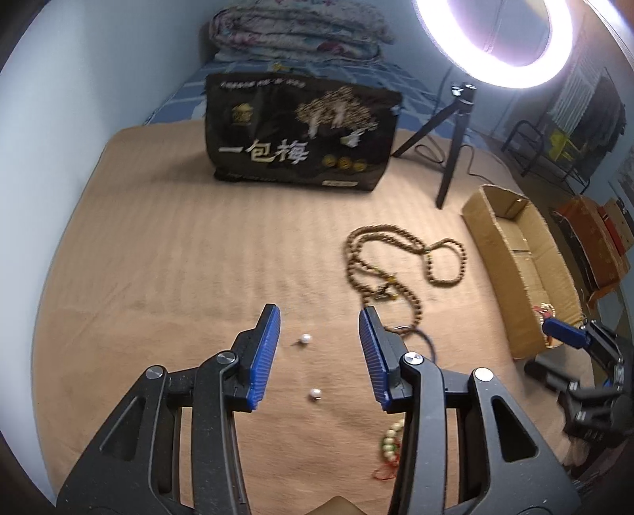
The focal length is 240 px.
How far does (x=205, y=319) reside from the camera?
8.14 inches

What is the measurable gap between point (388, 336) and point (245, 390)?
0.058 meters

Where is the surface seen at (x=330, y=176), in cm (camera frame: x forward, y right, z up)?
(31.0, 1.6, 9.6)

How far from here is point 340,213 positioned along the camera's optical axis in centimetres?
30.7

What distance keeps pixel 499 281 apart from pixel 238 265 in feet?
1.083

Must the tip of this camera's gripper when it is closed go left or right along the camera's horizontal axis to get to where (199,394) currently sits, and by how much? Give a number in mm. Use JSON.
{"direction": "left", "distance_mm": 35}

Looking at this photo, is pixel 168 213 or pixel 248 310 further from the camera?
pixel 168 213

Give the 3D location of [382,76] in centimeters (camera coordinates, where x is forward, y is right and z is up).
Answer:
(83.1, 27.9, 74.7)

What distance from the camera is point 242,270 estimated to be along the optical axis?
0.794 feet

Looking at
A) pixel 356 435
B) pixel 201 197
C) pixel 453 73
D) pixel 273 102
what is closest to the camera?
pixel 356 435

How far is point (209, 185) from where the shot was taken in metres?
0.300

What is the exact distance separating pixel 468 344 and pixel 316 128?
1.025 feet

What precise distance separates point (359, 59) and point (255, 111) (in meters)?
0.887

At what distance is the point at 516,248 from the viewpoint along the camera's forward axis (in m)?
0.326

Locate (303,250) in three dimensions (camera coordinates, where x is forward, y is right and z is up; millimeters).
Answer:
(267, -16, 0)

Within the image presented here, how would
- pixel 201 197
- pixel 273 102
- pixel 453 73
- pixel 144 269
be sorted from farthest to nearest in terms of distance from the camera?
pixel 453 73, pixel 201 197, pixel 273 102, pixel 144 269

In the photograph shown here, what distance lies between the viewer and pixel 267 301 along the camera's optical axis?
0.228 metres

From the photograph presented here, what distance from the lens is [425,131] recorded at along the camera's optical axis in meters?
0.348

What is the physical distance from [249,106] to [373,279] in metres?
0.242

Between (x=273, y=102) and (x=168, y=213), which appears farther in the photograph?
(x=168, y=213)

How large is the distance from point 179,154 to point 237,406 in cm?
38.9

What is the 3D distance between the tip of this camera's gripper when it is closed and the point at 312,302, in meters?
0.106

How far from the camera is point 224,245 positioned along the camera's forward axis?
25.4cm

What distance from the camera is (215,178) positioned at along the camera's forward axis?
1.016 feet

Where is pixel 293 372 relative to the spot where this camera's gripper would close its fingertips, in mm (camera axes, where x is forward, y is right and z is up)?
(65, -21, -73)

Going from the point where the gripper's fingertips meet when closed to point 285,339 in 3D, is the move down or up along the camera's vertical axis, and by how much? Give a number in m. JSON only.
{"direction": "down", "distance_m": 0.047}
